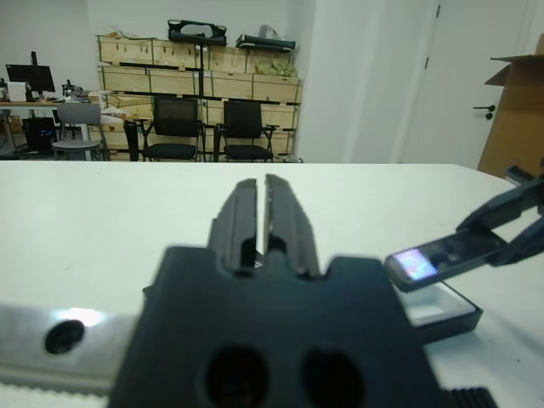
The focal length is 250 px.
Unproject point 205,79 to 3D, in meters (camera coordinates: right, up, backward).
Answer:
(-0.539, 1.311, -2.609)

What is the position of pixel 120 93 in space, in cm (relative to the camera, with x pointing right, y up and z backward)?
(-131.4, 107.2, -240.5)

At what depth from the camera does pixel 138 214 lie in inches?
14.41

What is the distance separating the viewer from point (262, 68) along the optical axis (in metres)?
2.835

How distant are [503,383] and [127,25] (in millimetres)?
3849

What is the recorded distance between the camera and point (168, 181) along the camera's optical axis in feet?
1.681

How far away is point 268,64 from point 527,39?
7.240 ft

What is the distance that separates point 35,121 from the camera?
2919 mm

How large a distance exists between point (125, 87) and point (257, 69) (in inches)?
54.78

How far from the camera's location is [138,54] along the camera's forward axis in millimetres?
2401

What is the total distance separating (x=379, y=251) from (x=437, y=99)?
2967 mm

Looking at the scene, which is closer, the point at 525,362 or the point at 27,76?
the point at 525,362

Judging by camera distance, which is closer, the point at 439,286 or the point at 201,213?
the point at 439,286

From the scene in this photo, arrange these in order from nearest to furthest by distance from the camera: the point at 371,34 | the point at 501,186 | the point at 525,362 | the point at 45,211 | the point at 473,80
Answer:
the point at 525,362, the point at 45,211, the point at 501,186, the point at 473,80, the point at 371,34

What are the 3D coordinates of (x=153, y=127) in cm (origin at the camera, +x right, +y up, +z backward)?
(-99.9, 74.8, -241.9)

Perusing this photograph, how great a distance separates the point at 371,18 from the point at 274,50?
1013mm

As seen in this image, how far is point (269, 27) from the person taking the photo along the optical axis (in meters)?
2.956

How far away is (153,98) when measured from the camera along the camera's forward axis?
244.2cm

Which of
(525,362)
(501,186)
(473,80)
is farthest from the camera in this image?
(473,80)

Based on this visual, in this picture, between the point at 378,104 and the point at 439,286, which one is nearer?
the point at 439,286

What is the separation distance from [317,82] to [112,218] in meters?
2.850

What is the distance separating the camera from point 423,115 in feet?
8.777

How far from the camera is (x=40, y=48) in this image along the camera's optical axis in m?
3.017
